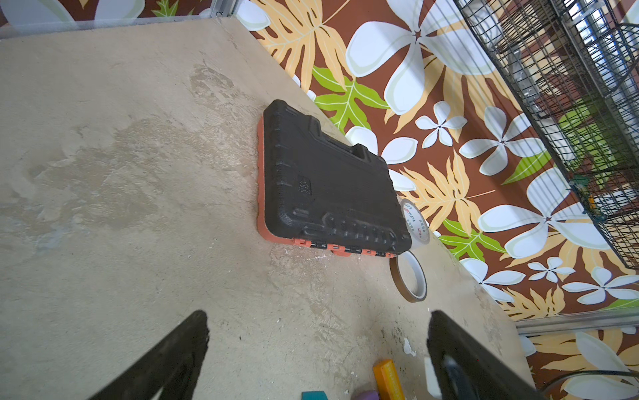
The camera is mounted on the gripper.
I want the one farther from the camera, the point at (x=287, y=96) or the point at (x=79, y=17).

point at (x=287, y=96)

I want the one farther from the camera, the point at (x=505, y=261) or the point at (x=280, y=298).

point at (x=505, y=261)

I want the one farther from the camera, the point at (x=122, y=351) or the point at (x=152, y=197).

point at (x=152, y=197)

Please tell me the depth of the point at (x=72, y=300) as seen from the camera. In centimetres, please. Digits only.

15.5

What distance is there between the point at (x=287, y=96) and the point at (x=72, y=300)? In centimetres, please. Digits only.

40.6

